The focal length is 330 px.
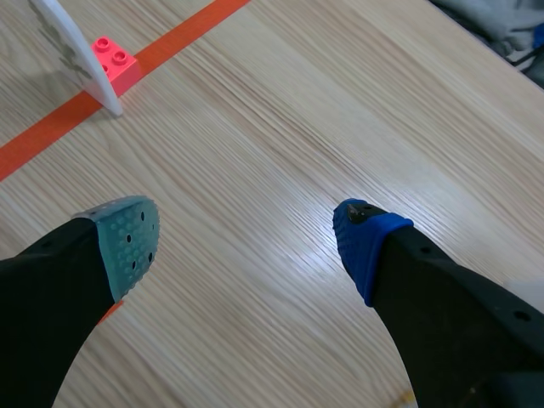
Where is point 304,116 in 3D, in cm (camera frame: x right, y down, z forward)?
(2.3, -7.0, 27.0)

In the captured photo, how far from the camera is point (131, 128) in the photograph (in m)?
0.24

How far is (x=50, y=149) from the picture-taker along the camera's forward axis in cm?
22.8

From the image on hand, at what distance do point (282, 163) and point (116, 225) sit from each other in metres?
0.16

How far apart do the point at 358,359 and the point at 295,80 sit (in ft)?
0.72

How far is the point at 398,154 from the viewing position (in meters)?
0.27

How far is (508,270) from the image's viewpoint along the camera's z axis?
259 mm

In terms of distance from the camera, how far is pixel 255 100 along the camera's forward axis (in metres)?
0.27

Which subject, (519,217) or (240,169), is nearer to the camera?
(240,169)

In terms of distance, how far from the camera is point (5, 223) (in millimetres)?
210

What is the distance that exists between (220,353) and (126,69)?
0.21 metres

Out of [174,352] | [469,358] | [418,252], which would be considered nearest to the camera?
[469,358]

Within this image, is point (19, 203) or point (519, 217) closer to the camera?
point (19, 203)

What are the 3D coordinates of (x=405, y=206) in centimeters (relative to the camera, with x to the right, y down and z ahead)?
(10.1, 0.3, 26.1)

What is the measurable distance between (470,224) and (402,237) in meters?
0.20

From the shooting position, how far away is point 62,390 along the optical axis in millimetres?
189

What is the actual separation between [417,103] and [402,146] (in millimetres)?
49

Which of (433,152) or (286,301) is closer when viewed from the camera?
(286,301)

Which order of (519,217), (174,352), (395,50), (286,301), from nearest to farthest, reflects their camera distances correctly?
(174,352)
(286,301)
(519,217)
(395,50)

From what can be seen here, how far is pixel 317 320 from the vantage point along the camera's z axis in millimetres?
224

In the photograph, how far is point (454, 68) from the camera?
312mm

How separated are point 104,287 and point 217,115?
0.18m

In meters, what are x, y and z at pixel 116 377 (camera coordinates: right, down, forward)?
(-0.095, 0.104, 0.195)
